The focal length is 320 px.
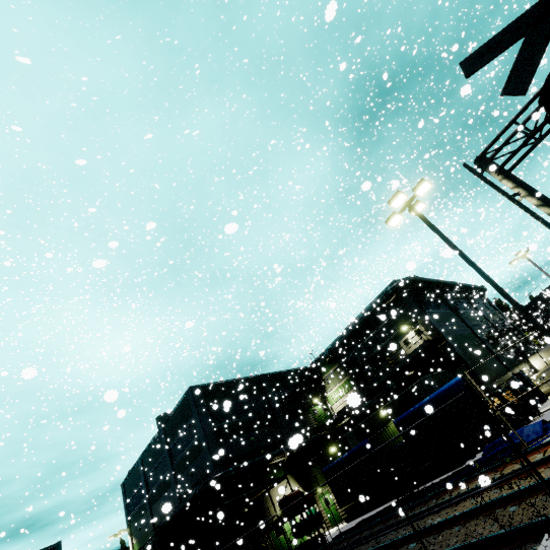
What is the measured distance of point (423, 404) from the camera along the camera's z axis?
13838 mm

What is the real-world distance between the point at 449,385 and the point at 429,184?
8.55m

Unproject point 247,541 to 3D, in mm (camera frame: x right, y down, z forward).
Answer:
(-1885, 18453, 22411)

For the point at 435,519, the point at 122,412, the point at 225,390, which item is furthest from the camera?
the point at 225,390

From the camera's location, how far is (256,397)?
33.9m

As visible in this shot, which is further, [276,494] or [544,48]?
[276,494]

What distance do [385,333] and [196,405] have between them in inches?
783

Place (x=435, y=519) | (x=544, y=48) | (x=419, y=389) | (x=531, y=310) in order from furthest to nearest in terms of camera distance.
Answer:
(x=531, y=310), (x=419, y=389), (x=435, y=519), (x=544, y=48)

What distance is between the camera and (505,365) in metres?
31.5

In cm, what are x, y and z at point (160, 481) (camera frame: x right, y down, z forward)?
(-1201, 2190, 3464)

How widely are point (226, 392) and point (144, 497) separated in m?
18.3

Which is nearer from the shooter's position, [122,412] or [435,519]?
[122,412]

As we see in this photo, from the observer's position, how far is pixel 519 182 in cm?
1145

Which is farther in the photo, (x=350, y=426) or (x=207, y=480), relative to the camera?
(x=350, y=426)

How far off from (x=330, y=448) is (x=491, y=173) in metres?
24.8

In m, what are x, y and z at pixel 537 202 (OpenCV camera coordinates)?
(9.13, -2.51, 10.99)

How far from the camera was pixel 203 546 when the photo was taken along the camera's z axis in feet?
74.1

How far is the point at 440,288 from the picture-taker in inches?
1412

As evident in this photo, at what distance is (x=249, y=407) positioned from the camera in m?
32.7

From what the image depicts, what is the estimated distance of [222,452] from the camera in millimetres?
8908

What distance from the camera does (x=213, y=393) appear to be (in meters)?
31.7

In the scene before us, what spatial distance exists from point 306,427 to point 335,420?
132 inches

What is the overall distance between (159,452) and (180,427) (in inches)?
239
